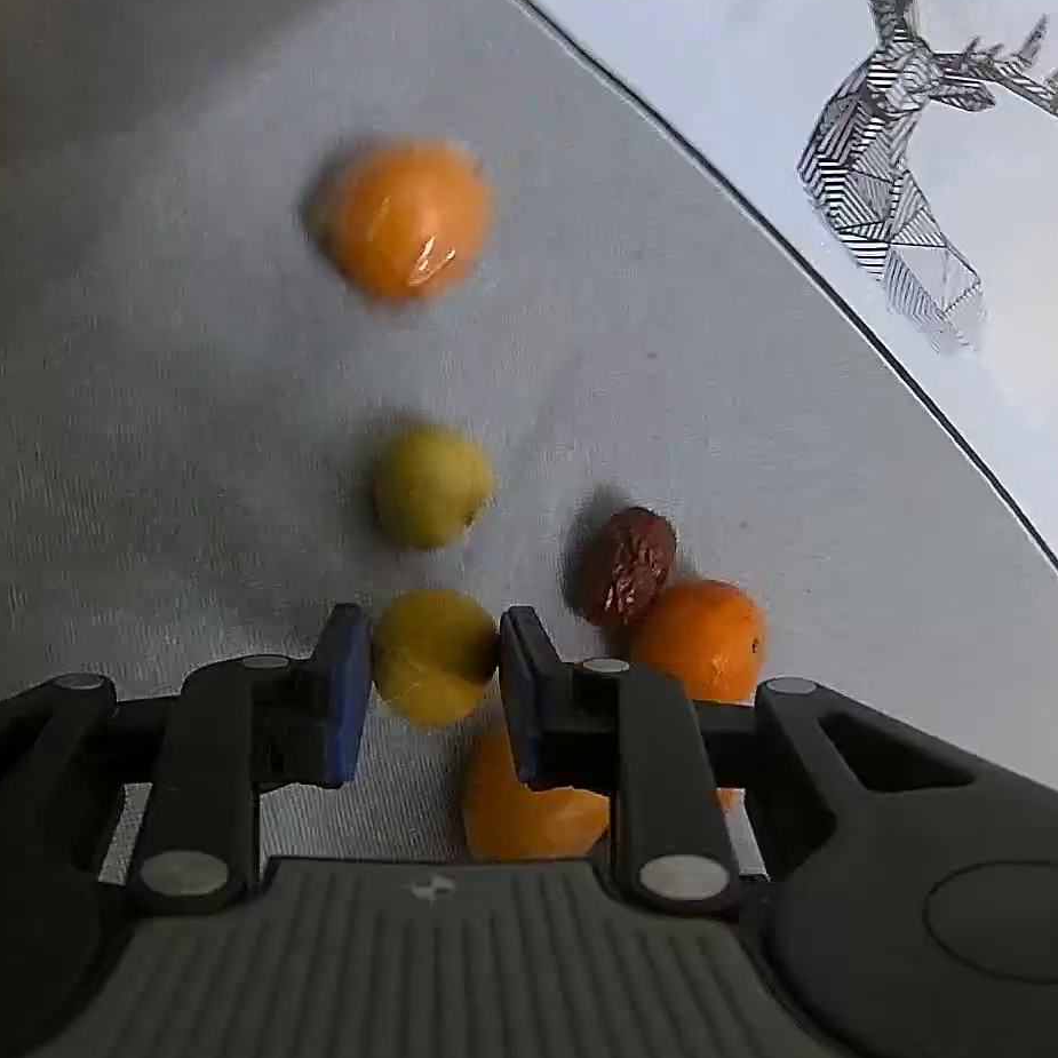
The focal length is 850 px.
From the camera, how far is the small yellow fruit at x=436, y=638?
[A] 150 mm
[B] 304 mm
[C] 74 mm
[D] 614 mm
A
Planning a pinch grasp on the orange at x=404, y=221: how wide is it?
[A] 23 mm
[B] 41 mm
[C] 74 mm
B
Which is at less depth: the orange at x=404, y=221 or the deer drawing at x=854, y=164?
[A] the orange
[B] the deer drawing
A
